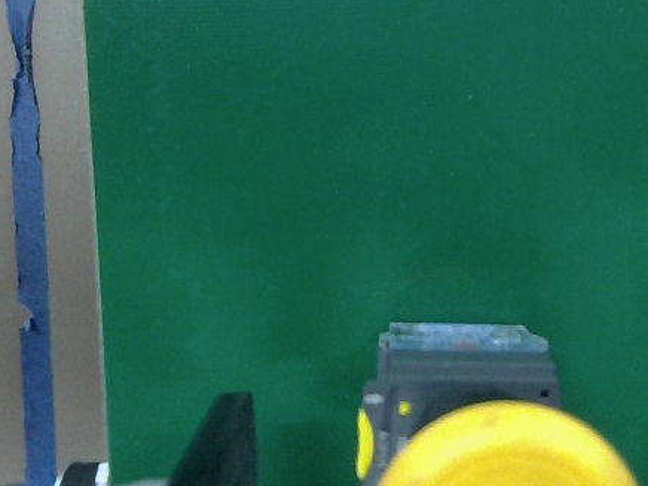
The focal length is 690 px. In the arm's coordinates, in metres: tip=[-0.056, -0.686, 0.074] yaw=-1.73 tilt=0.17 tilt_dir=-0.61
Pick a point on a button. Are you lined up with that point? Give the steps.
Button: pixel (506, 455)
Going straight down, the gripper lands at: (454, 408)
Gap right in the image ≈ 0.005 m
Gap up in the image ≈ 0.003 m
Image right, in the arm's axes = (cos(yaw), sin(yaw)) = (cos(-1.73), sin(-1.73)) = (-0.159, -0.987)
Image up, in the arm's axes = (-sin(yaw), cos(yaw)) = (0.987, -0.159)
Move = gap right × image right + gap up × image up = 0.005 × (-0.159, -0.987) + 0.003 × (0.987, -0.159) = (0.002, -0.005) m
Target = tip + move = (-0.056, -0.686) + (0.002, -0.005) = (-0.054, -0.691) m
Distance to move = √(0.002² + (-0.005)²) = 0.005 m
Lined up (within 0.02 m)? 0.005 < 0.02, so yes
